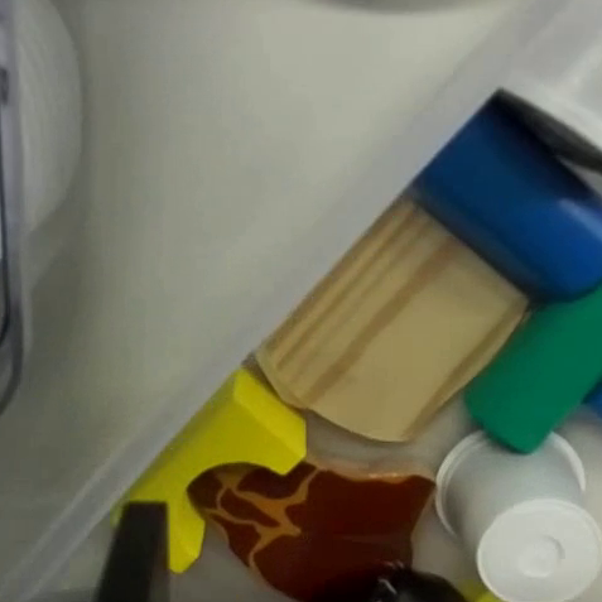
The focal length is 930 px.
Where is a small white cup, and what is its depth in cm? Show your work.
Position in the image: (509, 501)
Opposite edges: (457, 536), (582, 501)
Size in pixels = sqrt((582 - 457)^2 + (536 - 501)^2) = 130 px
Physical size: about 3.8 cm
Depth = focal length * physical size / size in pixels = 930 * 3.8 / 130 = 27.2 cm
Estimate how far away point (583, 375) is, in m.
0.28
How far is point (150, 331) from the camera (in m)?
0.31
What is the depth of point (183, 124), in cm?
27.9
